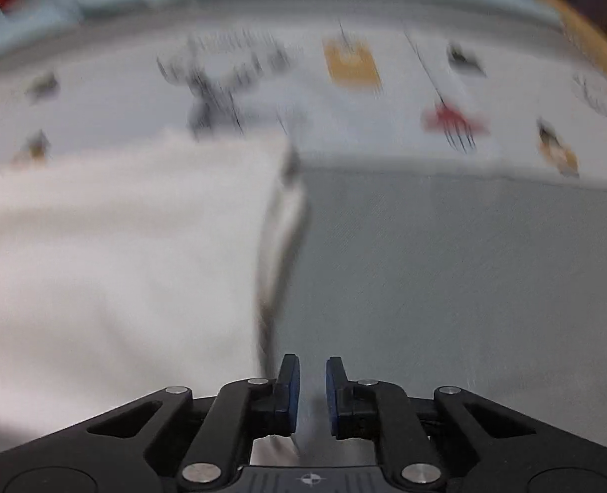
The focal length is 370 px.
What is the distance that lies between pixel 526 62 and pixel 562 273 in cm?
40.8

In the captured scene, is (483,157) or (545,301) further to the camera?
(483,157)

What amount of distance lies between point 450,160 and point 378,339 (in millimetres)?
194

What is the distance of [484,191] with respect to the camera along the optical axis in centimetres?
30.7

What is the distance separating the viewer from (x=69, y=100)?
1.323 feet

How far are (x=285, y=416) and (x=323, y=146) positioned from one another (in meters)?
0.28

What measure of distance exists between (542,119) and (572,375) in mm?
326

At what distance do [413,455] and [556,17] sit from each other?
98.4cm

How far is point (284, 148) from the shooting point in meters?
0.31

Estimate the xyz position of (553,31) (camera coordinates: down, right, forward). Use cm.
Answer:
(-49.7, 54.6, 58.8)

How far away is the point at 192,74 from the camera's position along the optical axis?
1.341 ft

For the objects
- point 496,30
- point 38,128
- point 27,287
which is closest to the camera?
point 27,287

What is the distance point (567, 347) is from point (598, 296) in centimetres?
7.0

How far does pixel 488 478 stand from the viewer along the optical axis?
0.05 metres

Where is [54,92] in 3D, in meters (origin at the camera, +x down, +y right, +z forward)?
(-0.233, -0.363, 0.421)

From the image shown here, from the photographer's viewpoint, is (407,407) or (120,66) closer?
(407,407)

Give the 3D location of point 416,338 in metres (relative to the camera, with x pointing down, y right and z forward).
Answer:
(0.060, 0.075, 0.234)

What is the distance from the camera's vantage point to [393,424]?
0.07 meters

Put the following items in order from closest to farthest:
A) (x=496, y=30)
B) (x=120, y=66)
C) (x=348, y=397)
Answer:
(x=348, y=397) → (x=120, y=66) → (x=496, y=30)

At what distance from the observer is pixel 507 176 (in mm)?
320

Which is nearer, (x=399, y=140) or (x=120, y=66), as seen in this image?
(x=399, y=140)

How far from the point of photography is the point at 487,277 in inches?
10.20

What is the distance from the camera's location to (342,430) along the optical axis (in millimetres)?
87
